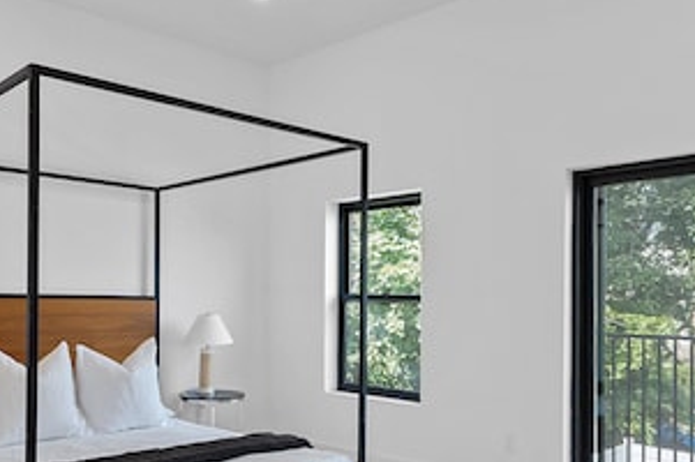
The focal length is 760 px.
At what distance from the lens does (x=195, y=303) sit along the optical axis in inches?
206

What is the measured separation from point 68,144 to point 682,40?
3.46 metres

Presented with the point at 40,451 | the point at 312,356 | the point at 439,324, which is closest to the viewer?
the point at 40,451

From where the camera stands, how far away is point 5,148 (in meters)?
4.47

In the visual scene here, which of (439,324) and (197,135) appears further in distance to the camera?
(197,135)

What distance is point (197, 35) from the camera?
17.2 ft

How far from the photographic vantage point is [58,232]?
15.2 ft

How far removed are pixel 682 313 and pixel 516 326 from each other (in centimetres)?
86

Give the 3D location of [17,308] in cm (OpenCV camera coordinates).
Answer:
(-187, 45, 436)

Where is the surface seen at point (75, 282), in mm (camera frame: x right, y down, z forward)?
(-1644, 329, 4649)

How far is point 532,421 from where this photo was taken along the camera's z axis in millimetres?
3927

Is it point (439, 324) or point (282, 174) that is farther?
point (282, 174)

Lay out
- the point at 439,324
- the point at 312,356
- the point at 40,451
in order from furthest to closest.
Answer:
1. the point at 312,356
2. the point at 439,324
3. the point at 40,451

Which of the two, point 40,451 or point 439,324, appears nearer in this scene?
point 40,451

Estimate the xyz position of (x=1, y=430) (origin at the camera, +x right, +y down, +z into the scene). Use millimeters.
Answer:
(-1699, 991, 3712)

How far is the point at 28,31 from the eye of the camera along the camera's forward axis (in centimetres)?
462

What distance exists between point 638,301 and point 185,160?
3.08 meters

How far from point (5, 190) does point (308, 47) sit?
7.25 feet

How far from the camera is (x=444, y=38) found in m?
4.61

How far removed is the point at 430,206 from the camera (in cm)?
460

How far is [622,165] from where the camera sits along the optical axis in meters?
3.76

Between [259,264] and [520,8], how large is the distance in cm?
259

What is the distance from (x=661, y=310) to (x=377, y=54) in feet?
8.09
